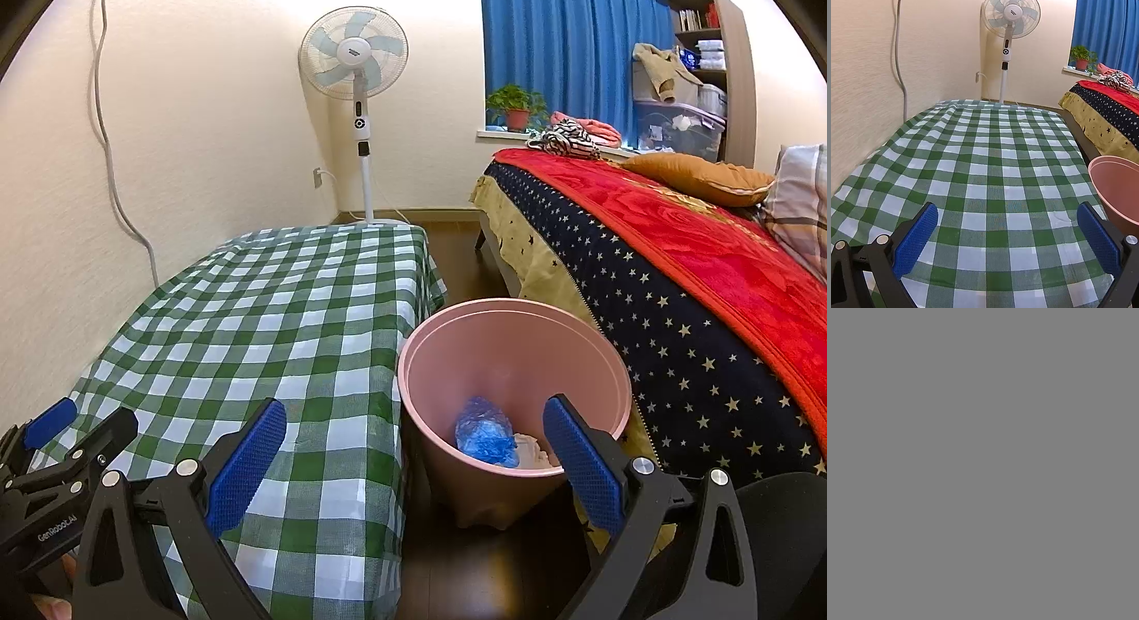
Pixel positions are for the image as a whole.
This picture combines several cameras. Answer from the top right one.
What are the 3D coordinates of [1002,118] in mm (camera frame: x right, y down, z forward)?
(53, -115, 555)

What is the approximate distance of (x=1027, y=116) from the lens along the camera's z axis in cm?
57.2

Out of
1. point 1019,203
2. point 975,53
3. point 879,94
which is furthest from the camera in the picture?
point 975,53

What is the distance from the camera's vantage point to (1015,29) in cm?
107.5

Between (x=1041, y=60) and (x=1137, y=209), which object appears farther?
(x=1041, y=60)

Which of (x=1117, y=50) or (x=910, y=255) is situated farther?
(x=1117, y=50)

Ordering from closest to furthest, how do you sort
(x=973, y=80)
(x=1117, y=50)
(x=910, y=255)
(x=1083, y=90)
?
(x=910, y=255) → (x=1083, y=90) → (x=973, y=80) → (x=1117, y=50)

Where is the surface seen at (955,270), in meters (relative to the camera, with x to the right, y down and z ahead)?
(-0.037, 0.129, 0.162)

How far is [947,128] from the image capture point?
46.1 cm

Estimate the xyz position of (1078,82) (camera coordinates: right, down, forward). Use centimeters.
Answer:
(62.2, -49.1, 99.2)

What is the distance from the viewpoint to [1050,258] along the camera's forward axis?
0.562 feet

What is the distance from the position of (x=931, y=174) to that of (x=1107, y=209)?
32.5cm

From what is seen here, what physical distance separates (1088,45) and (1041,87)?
3.600ft

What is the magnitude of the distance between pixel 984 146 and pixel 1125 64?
259.8 centimetres

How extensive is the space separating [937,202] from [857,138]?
0.724ft

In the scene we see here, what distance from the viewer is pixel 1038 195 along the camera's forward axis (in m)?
0.27

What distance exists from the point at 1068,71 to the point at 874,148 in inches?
65.55

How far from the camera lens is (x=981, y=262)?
173 mm

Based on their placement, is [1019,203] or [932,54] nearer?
[1019,203]

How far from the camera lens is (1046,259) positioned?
17.0cm

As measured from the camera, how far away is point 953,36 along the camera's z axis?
0.66 metres

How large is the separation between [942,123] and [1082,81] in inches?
39.12

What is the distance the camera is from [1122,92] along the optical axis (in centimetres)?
79.3
